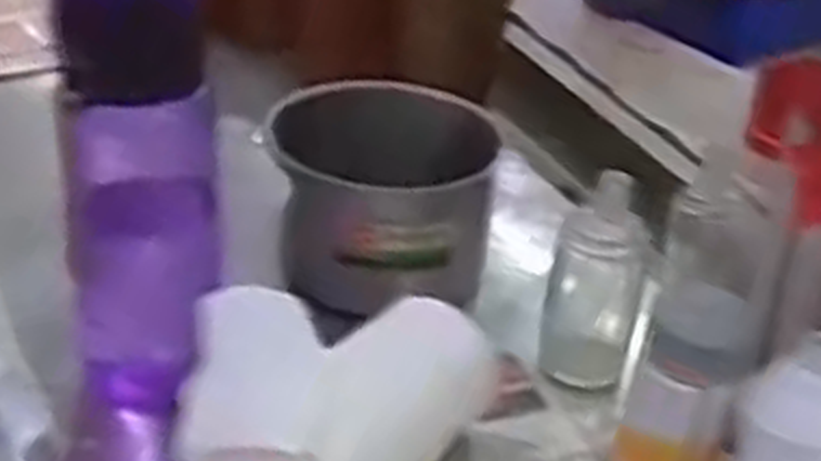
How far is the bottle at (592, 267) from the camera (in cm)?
71.4
